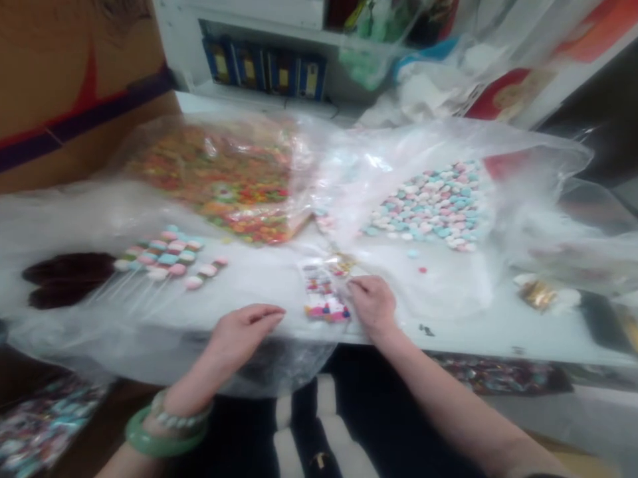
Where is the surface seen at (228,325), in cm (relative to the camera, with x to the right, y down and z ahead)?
(-11.1, 14.0, 26.0)

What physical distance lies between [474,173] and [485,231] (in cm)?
22.0

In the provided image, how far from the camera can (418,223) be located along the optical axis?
58.3cm

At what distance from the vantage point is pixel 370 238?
0.53m

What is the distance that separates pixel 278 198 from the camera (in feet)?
1.80

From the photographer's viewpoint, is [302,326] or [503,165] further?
[503,165]

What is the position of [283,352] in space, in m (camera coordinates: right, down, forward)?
(-0.056, 0.235, 0.328)

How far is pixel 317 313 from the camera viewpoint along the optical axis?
38.9 centimetres

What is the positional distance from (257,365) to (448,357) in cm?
56.7

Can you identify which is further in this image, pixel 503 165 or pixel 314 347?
pixel 503 165

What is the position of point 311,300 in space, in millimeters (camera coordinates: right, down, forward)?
(-15, 157, 407)

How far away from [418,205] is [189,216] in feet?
1.93

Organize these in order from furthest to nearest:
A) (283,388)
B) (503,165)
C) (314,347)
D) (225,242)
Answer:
(503,165), (225,242), (314,347), (283,388)

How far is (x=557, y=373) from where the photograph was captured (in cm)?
60.8

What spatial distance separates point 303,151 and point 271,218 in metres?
0.27

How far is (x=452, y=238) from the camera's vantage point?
0.57 m

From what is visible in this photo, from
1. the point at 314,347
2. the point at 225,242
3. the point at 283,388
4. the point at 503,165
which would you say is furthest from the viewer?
the point at 503,165

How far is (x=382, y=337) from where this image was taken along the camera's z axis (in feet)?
1.02

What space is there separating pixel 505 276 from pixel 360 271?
0.38 metres

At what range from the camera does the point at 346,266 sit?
0.47 m

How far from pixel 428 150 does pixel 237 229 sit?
0.49 meters

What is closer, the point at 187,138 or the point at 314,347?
the point at 314,347

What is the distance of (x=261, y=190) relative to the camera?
0.58m
